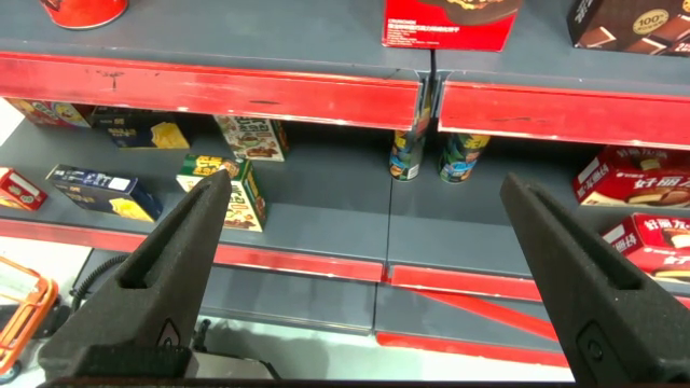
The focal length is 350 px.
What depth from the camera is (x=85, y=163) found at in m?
0.770

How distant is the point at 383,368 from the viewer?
3.531 ft

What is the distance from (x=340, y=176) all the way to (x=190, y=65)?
17.85 inches

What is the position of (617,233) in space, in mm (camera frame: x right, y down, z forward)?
(498, 75, 632)

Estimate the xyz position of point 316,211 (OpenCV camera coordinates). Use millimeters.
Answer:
(-53, 39, 693)

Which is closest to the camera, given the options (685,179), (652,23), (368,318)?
(652,23)

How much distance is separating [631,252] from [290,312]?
32.31 inches

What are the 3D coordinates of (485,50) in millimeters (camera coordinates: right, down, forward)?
(123, -123, 303)

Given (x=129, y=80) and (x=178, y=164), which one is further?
(x=178, y=164)

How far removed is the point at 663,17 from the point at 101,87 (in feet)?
1.608

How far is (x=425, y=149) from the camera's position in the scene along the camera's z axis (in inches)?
30.12

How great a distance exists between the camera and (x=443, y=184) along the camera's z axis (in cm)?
71.9

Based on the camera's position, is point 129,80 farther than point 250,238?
No

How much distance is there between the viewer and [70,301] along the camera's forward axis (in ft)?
3.546

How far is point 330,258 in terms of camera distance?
0.647 meters

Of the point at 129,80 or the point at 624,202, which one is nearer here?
the point at 129,80

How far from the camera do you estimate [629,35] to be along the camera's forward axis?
0.977 feet

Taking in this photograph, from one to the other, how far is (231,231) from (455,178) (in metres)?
0.455

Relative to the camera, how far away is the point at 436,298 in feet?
3.319

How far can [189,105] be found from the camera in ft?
1.084

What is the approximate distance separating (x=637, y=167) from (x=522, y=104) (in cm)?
46.8

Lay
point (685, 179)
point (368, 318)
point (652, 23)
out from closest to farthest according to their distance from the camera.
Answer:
point (652, 23) < point (685, 179) < point (368, 318)

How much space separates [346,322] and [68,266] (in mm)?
919
